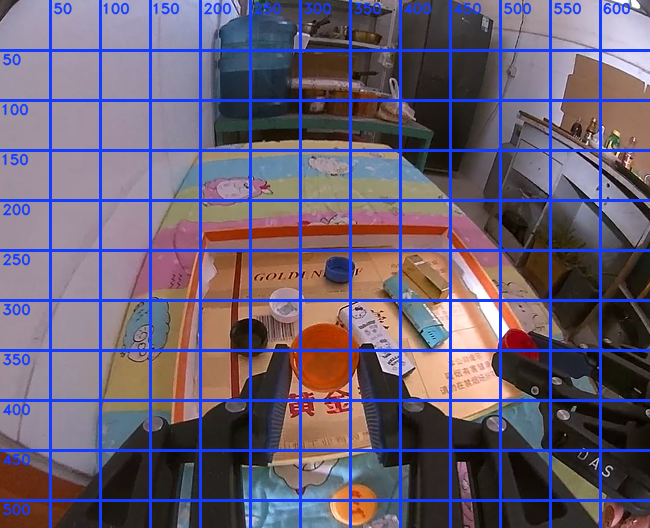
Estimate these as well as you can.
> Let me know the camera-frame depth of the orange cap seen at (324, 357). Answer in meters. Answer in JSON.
{"estimate_m": 0.118}
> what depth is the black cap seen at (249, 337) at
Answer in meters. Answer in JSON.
{"estimate_m": 0.206}
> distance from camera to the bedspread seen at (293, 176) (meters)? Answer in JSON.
{"estimate_m": 0.479}
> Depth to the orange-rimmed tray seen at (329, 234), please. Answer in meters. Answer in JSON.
{"estimate_m": 0.311}
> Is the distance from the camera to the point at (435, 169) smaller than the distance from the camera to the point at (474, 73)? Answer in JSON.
{"estimate": false}
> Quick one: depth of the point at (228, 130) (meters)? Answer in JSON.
{"estimate_m": 0.818}
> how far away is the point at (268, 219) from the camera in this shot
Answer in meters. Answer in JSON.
{"estimate_m": 0.366}
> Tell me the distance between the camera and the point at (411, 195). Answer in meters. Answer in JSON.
{"estimate_m": 0.469}
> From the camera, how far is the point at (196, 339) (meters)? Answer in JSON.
{"estimate_m": 0.206}
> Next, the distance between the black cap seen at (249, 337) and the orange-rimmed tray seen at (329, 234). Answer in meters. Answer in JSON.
{"estimate_m": 0.152}
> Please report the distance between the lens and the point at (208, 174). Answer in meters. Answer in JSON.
{"estimate_m": 0.480}
